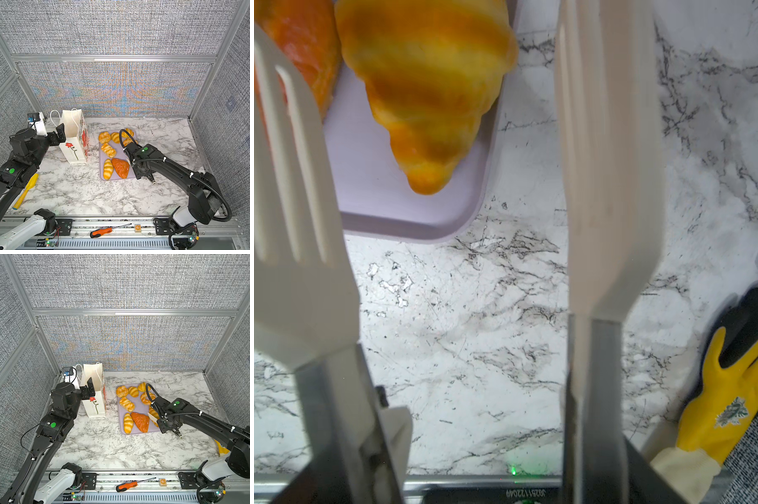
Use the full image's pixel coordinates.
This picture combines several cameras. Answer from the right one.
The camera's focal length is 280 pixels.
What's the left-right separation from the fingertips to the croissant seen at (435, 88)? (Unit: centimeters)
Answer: 2.2 centimeters to the left.
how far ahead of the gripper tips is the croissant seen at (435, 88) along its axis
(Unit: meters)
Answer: 0.078 meters.
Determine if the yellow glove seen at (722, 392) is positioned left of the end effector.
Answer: No.
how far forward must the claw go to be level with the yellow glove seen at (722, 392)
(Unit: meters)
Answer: 0.119 meters.
